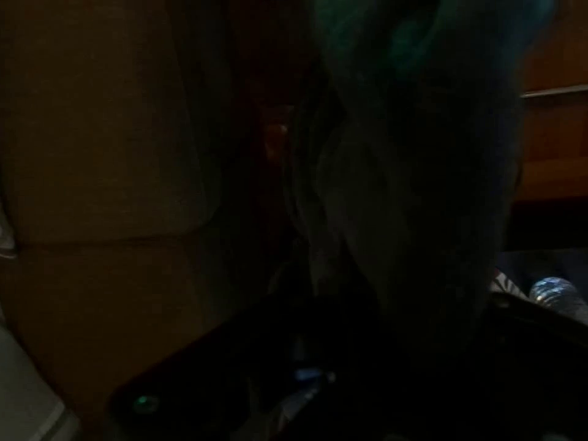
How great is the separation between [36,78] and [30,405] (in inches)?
25.60

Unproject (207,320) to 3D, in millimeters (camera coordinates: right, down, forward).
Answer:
(-153, 177, 793)

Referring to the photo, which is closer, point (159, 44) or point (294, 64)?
point (159, 44)

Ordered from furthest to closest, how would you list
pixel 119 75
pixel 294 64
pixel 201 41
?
pixel 294 64, pixel 201 41, pixel 119 75

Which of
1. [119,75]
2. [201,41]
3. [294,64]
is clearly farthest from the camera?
[294,64]

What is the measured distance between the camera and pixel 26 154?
0.66 meters

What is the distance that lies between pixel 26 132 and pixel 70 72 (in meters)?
0.12

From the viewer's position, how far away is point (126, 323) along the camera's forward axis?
81.1 centimetres

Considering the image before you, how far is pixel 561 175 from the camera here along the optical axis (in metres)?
1.05

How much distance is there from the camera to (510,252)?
2.185 ft

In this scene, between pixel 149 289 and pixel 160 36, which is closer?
pixel 160 36

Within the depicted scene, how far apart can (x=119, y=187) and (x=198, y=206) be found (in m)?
0.12

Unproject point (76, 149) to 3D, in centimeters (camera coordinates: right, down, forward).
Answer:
(-31.6, -10.4, 64.7)

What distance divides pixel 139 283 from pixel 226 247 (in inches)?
6.43

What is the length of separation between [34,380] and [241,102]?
72.9 cm

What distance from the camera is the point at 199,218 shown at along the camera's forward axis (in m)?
0.72

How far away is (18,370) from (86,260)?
1.031 feet

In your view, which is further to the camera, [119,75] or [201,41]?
[201,41]

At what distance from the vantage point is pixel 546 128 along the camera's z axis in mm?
1016

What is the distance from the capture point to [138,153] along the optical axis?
644mm

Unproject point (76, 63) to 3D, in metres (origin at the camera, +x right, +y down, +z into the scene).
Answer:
(-0.288, -0.209, 0.590)

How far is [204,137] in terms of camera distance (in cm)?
71.9

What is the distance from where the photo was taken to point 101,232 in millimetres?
720
